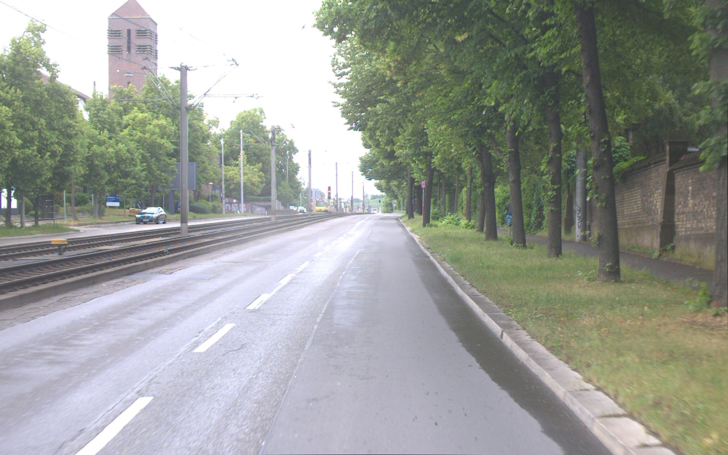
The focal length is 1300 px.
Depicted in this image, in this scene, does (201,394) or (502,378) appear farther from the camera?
(502,378)

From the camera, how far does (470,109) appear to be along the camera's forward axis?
126ft

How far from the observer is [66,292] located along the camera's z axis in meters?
19.9

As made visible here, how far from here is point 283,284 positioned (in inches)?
948

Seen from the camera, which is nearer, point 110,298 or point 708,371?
point 708,371

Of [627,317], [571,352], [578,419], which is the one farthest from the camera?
[627,317]

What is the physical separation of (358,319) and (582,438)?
9022mm

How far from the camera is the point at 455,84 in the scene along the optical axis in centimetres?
3861

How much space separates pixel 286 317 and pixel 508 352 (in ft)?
15.5

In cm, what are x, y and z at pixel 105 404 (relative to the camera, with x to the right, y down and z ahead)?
(-195, 138, 991)

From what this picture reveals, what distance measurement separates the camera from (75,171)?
3081 inches

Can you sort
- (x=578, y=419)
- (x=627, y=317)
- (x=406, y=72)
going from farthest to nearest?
1. (x=406, y=72)
2. (x=627, y=317)
3. (x=578, y=419)

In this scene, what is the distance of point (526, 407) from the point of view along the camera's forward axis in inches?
384

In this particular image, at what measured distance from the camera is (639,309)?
1575cm

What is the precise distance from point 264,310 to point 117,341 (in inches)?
180

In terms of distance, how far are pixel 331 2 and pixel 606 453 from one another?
23984 millimetres

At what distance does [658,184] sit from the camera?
35136mm

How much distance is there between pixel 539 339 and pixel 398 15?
1775 cm

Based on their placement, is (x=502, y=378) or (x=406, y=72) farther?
(x=406, y=72)

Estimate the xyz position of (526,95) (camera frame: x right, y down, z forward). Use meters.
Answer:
(3.99, -3.07, 31.53)

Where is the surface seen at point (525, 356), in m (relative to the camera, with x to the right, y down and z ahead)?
(1.62, 1.31, 12.81)

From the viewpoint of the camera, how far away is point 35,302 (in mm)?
18120

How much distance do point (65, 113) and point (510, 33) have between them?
5004 centimetres
